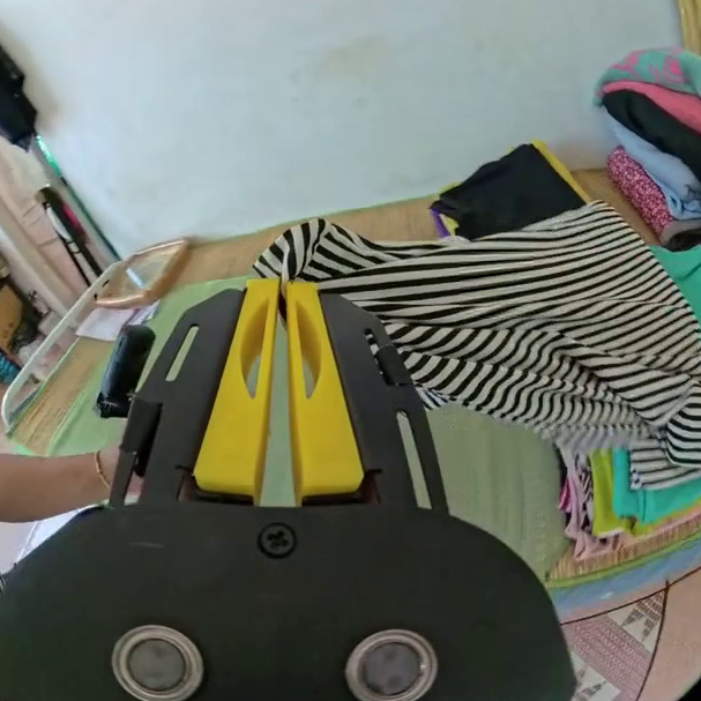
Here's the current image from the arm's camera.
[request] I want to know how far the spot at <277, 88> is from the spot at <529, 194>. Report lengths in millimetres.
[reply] roughly 826 mm
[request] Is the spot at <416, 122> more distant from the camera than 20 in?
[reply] yes
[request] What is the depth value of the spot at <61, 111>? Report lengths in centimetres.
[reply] roughly 77.2 cm
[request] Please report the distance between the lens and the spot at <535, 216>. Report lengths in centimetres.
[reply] roughly 64.9 cm
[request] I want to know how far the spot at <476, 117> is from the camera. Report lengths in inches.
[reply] roughly 32.9 in
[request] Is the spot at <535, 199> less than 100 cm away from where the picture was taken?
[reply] yes
